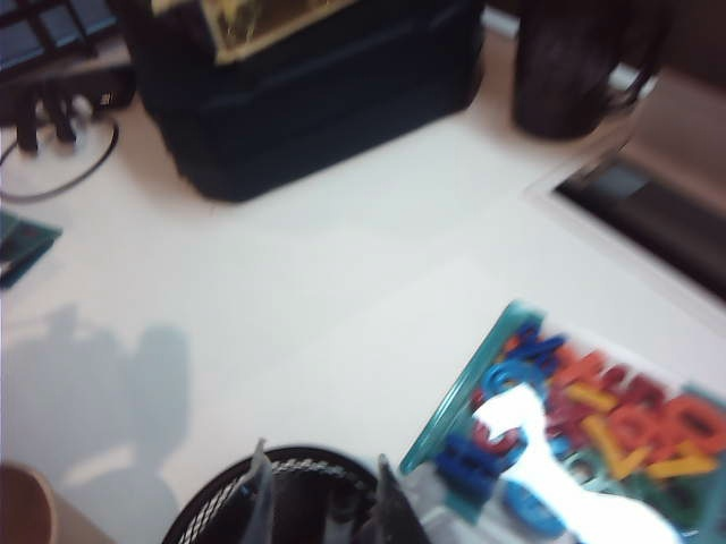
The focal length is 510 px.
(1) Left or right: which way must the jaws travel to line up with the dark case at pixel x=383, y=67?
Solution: right
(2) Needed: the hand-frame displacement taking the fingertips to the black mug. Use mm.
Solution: 143 mm right / 30 mm up / 336 mm forward
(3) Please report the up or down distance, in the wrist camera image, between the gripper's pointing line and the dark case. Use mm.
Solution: 8 mm up
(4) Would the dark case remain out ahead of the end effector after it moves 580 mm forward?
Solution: no
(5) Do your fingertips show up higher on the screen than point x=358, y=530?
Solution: yes
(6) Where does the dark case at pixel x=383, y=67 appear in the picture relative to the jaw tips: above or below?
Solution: above
